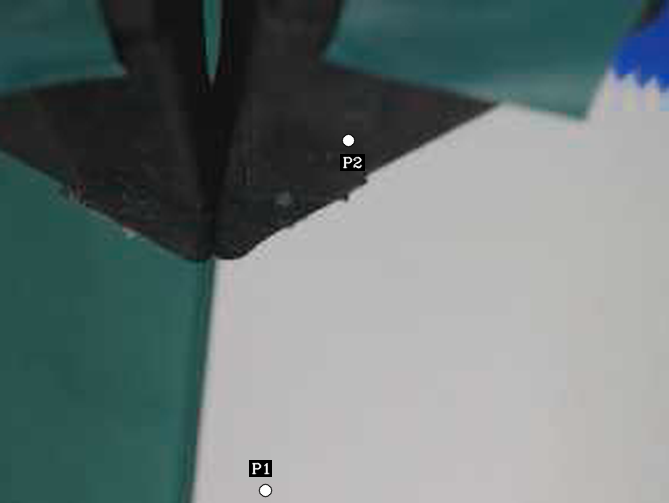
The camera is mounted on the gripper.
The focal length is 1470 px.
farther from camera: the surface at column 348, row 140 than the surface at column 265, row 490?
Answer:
Nope.
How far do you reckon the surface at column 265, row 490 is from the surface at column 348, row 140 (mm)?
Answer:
Approximately 258 millimetres.
